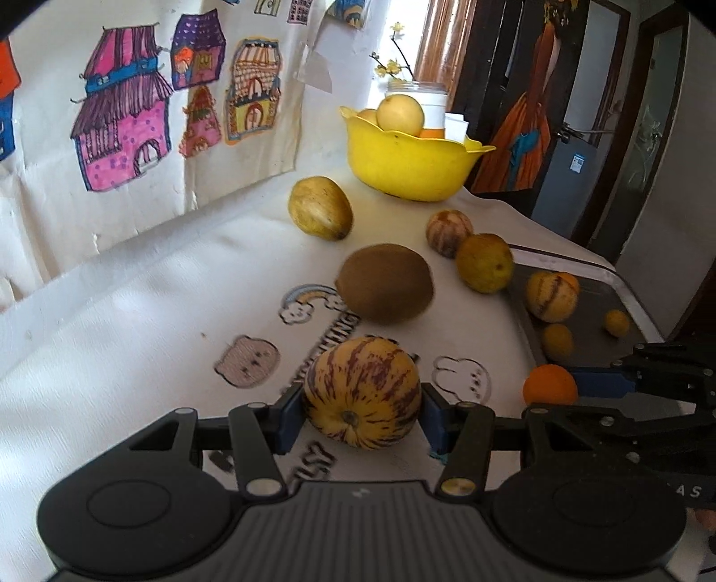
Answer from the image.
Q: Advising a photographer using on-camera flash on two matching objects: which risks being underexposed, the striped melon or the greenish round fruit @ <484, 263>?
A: the greenish round fruit
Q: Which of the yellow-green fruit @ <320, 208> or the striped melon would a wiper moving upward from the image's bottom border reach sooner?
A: the striped melon
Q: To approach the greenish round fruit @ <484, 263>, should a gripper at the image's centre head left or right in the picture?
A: right
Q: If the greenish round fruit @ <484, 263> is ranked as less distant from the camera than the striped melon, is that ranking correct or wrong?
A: wrong
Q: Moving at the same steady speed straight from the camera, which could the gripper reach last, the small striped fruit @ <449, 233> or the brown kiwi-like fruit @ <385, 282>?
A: the small striped fruit
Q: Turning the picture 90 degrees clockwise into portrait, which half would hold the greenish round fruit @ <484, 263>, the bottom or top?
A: bottom
